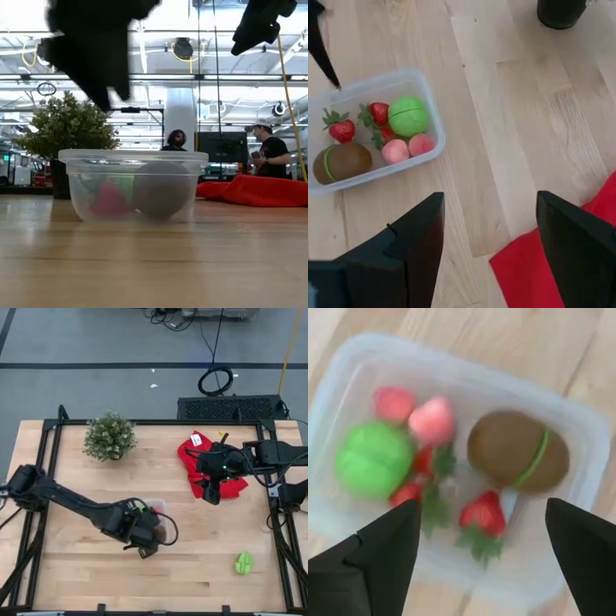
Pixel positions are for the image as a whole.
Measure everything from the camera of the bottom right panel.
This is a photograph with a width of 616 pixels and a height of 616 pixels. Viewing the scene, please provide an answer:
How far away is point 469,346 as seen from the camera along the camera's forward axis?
0.22 metres

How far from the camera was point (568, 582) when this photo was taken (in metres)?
0.09

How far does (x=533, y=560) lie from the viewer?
20.2 cm

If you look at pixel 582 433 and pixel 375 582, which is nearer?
pixel 375 582

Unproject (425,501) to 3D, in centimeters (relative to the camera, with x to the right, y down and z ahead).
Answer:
(-2.4, 2.6, 18.2)

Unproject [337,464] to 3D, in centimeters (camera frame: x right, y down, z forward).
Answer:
(-8.0, 0.2, 17.6)

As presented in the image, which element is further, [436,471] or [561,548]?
[436,471]

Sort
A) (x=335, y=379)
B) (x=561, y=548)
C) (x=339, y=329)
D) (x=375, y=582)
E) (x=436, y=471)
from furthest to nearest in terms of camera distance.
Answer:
(x=339, y=329)
(x=436, y=471)
(x=335, y=379)
(x=561, y=548)
(x=375, y=582)

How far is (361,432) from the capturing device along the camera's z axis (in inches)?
6.90

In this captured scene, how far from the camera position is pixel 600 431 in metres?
0.16

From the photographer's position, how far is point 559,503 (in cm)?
9.8

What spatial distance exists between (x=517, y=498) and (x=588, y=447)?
62 mm

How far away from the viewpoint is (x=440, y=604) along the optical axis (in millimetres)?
203

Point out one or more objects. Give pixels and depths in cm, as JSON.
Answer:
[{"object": "brown kiwi", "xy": [517, 451], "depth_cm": 15.8}]

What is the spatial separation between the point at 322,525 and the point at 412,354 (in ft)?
0.47

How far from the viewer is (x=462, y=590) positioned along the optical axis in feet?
0.67

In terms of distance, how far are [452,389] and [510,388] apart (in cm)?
4.5

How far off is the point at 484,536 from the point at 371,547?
0.387 ft
